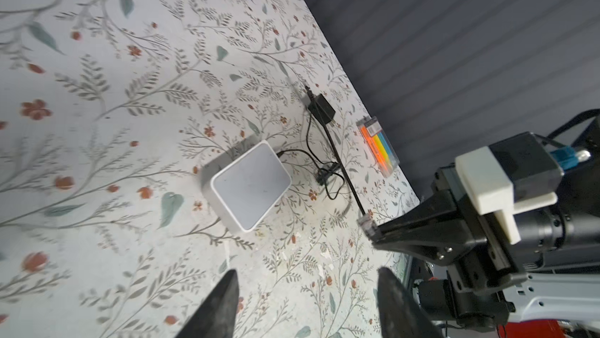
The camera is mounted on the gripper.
If the robot collected items in top-down order as shown in the photo, which of the plug or the black power adapter would be collected earlier? Answer: the black power adapter
Which side of the plug would I tap, left or right as seen in the image, to move it closer to the switch? Answer: right
Would the black power adapter have a bigger row number than the switch in an image array where row 0 is the top? Answer: no
If the gripper drifted off the plug and ended up over the switch, which way did it drift, right or left? Answer: left
Subtracting the camera distance of the plug from that of the black power adapter, is the result negative or positive? Answer: positive
Considering only the plug and the black power adapter, is the plug in the foreground or the background? Answer: the foreground
